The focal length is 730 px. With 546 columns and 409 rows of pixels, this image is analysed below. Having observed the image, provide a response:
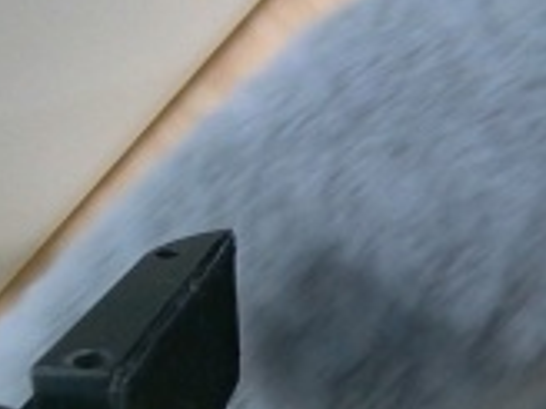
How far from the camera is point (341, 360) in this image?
127 millimetres

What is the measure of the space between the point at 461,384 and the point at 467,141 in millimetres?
47

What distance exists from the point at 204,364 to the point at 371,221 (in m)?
0.056

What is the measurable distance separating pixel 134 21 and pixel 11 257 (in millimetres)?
85

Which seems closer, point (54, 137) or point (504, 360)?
point (504, 360)

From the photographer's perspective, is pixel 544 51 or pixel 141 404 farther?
pixel 544 51

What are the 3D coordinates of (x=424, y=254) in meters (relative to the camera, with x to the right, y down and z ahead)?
(0.027, 0.009, 0.127)

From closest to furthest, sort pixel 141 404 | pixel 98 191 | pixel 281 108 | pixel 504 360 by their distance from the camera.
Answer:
pixel 141 404 < pixel 504 360 < pixel 281 108 < pixel 98 191

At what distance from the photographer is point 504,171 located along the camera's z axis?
0.129 meters

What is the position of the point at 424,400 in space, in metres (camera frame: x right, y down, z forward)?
(0.026, 0.033, 0.118)

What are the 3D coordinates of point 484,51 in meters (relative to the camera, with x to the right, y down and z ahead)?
(0.044, -0.032, 0.147)

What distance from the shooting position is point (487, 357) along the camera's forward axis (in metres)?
0.115

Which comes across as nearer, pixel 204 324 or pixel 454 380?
pixel 204 324

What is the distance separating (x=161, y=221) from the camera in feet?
0.553

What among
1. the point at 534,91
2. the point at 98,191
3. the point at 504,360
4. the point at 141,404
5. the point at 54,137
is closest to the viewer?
the point at 141,404

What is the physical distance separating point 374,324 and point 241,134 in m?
0.060

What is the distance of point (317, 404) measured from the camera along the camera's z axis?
127mm

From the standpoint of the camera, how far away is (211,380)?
0.304ft

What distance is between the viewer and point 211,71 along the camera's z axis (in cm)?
23.4

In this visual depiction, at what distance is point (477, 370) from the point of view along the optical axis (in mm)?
116

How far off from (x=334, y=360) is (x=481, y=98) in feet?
0.194

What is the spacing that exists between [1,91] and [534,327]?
0.144 meters

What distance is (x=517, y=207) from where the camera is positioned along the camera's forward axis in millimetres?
123
